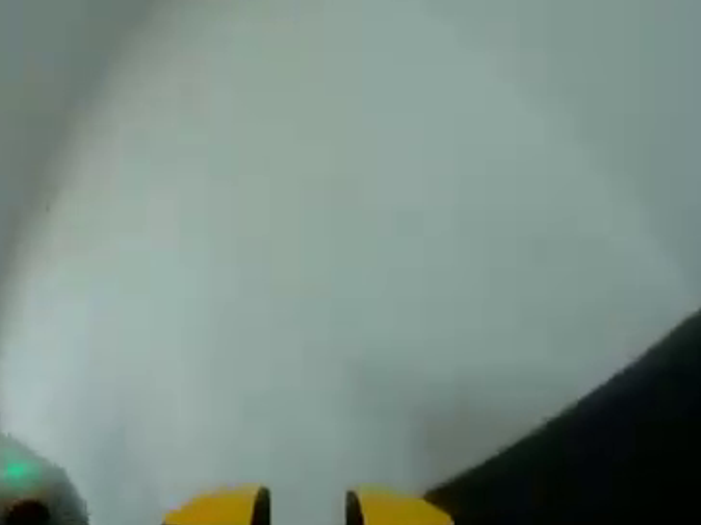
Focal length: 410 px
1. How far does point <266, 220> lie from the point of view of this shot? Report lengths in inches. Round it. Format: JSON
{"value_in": 31}
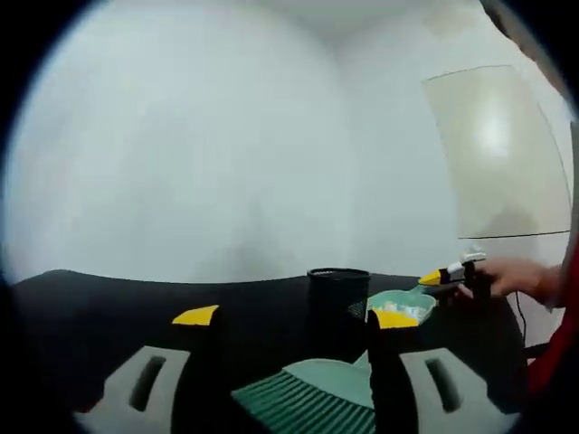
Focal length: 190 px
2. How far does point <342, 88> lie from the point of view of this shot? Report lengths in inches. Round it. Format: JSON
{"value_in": 37}
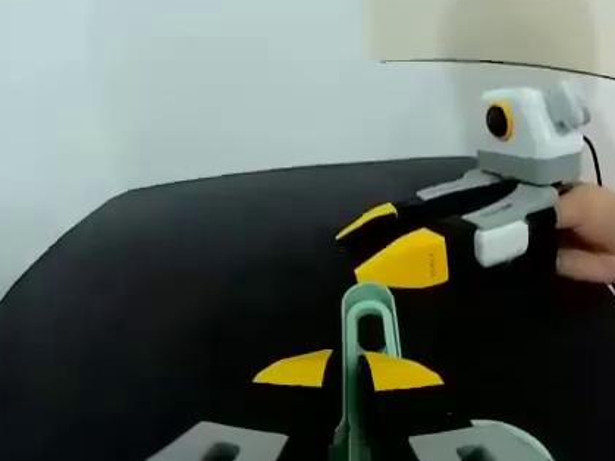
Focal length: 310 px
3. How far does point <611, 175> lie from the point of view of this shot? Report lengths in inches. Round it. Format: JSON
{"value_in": 15}
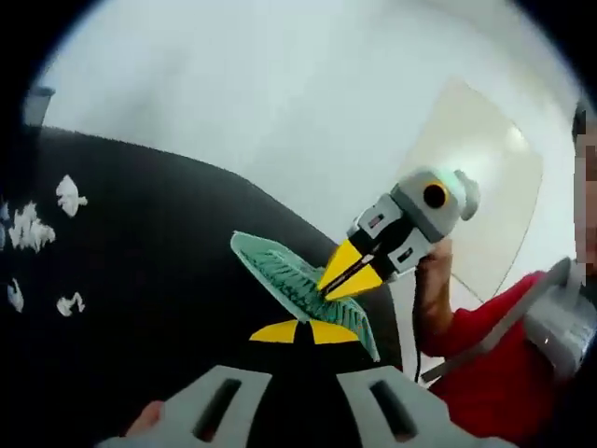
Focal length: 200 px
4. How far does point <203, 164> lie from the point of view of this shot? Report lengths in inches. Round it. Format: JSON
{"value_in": 22}
